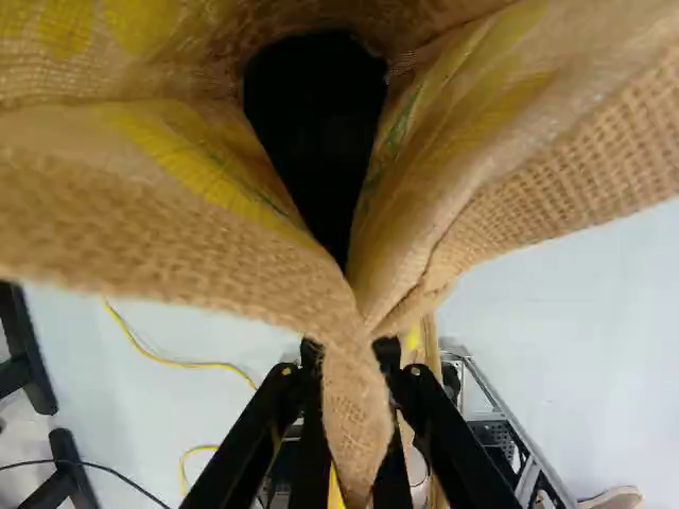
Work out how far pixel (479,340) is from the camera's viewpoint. It's roughly 0.81 metres from the lens.
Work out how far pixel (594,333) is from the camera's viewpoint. It's roughly 0.79 metres from the lens.
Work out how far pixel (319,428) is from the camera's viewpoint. It's roughly 0.10 metres from the lens.
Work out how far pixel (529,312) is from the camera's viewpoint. It's roughly 0.78 metres from the lens.
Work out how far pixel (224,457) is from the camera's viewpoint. It's roughly 0.09 metres from the lens.
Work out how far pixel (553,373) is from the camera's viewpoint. It's roughly 0.83 metres from the lens.
